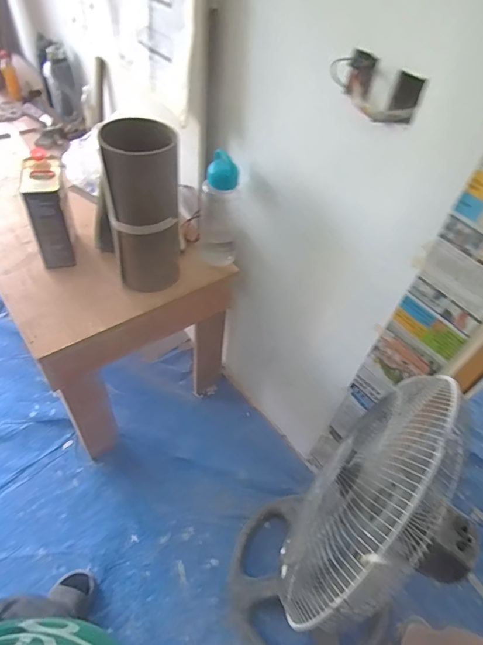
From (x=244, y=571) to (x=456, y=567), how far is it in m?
0.784

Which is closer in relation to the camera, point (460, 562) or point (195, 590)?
point (460, 562)

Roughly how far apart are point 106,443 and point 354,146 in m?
1.228

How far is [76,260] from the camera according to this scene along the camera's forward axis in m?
1.167

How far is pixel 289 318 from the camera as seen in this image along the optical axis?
1.389m

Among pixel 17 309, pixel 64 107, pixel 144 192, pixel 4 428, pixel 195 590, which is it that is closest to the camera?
pixel 144 192

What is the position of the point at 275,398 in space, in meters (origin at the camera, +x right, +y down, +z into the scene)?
(0.131, 0.293, 1.562)

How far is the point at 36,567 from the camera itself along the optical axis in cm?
121.0

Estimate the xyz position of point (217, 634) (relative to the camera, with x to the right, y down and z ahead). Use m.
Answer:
(-0.067, 0.879, 1.147)

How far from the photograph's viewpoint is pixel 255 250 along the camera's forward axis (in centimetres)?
127.3

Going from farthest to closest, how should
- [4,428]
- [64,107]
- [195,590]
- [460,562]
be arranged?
[64,107], [4,428], [195,590], [460,562]

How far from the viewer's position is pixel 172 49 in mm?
990

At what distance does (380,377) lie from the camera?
98.5 centimetres

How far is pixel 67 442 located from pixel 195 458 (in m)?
0.455

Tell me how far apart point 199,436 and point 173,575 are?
1.460ft

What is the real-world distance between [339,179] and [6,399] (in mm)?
1404

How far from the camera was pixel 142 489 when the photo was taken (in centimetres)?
138.1

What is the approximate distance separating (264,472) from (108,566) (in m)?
0.595

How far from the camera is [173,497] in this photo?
4.491 ft

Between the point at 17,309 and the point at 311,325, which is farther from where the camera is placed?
the point at 311,325

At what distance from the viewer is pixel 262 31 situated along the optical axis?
90.5 cm

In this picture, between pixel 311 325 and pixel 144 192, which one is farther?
pixel 311 325

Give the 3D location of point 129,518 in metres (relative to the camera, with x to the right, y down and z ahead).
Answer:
(-0.360, 0.629, 1.308)
